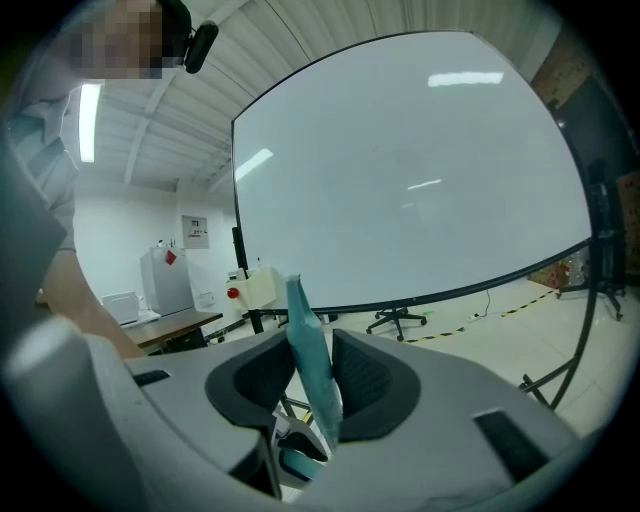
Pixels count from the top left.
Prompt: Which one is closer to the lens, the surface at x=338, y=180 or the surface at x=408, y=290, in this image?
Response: the surface at x=408, y=290

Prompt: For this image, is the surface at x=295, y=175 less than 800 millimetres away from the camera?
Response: yep

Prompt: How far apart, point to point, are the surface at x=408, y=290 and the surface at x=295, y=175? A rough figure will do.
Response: about 402 millimetres

